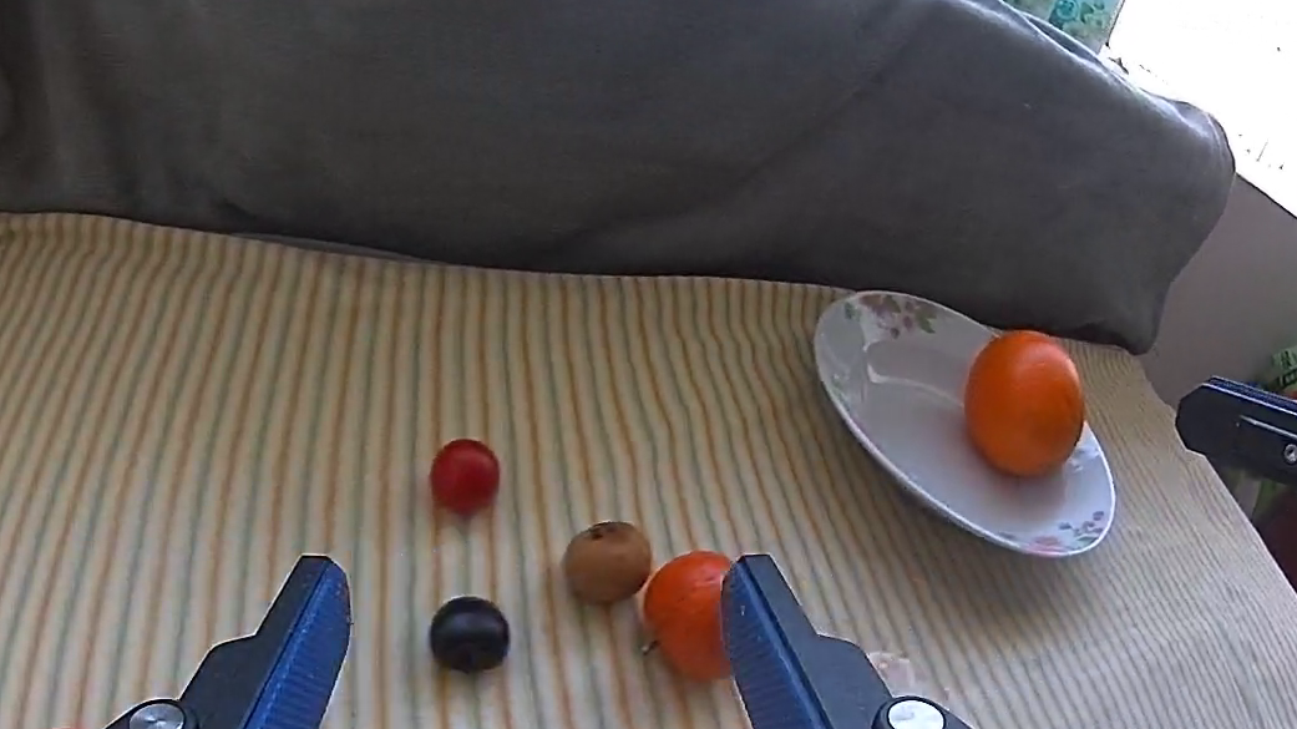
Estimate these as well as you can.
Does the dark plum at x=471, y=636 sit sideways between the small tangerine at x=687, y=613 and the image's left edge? yes
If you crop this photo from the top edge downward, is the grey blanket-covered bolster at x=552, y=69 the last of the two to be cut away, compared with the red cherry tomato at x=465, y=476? no
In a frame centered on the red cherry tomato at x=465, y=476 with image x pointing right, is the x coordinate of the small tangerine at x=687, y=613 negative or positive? positive
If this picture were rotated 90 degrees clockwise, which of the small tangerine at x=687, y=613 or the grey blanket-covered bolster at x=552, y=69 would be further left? the small tangerine
